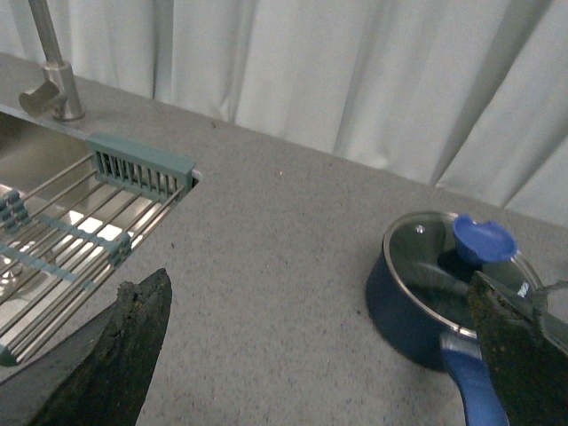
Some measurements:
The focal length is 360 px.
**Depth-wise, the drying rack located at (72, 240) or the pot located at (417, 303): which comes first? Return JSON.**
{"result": "pot"}

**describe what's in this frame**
A speckled grey countertop with a dark round pot containing something blue on the right, a metal-rod rack over a sink and a faucet on the left, a white curtain behind, and black gripper jaws at the bottom corners.

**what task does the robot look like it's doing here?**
It looks like some kitchen tidying or dish handling by the sink, though the exact step isn't clear.

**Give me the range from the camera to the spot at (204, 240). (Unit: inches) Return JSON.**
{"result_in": 18.5}

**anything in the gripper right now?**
The jaws are wide open and don't appear to be holding anything.

